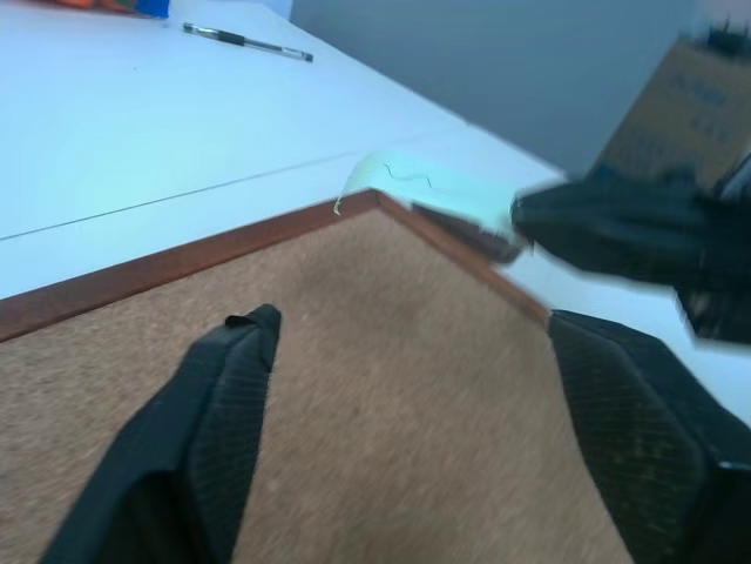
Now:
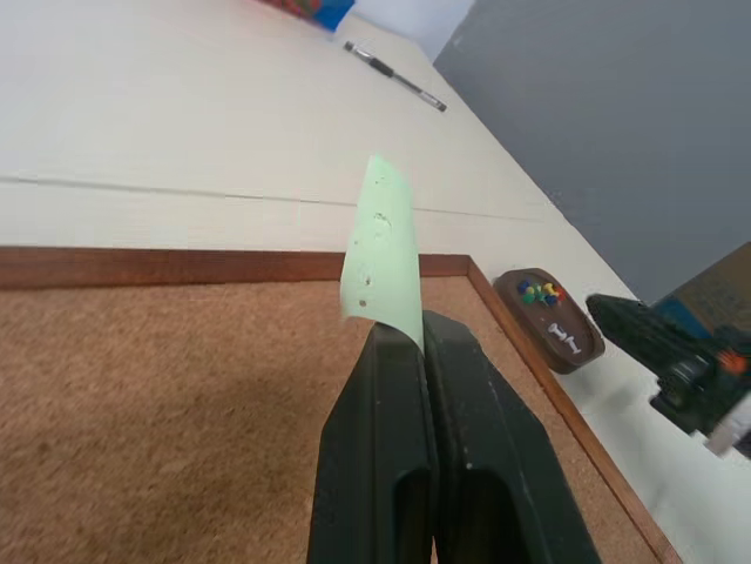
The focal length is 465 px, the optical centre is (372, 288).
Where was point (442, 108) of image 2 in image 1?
[309, 58]
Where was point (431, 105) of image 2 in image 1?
[296, 58]
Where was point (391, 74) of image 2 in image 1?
[243, 42]
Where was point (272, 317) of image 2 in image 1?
[177, 318]
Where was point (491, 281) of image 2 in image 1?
[407, 203]
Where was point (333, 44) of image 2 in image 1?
[170, 28]
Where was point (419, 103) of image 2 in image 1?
[283, 61]
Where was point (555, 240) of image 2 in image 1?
[463, 146]
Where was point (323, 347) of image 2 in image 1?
hidden
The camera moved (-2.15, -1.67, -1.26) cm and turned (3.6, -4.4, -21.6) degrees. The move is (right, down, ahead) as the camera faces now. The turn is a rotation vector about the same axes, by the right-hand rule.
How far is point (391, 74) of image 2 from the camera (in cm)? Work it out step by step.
Same point in image 1: (243, 42)
Lens distortion: small
Corrected for the turn = (243, 42) rotated by (-3.6, 4.4, 21.6) degrees = (373, 58)
Disparity in x = 373 - 391 = -18 px
Pixels from centre = 373 - 372 = 1 px
Depth = (focal length * move right - pixels from centre * move ahead) / disparity = (465 * (-2.15) - 1 * (-1.26)) / (-18) = (-999.75 - (-1.26)) / (-18) = -998.49 / (-18) = 55.5 cm
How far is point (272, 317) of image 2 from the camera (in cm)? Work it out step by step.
Same point in image 1: (177, 318)
Lens distortion: small
Corrected for the turn = (177, 318) rotated by (-3.6, 4.4, 21.6) degrees = (214, 280)
Disparity in x = 214 - 272 = -58 px
Pixels from centre = 214 - 372 = -158 px
Depth = (focal length * move right - pixels from centre * move ahead) / disparity = (465 * (-2.15) - (-158) * (-1.26)) / (-58) = (-999.75 - 199.08) / (-58) = -1198.83 / (-58) = 20.7 cm
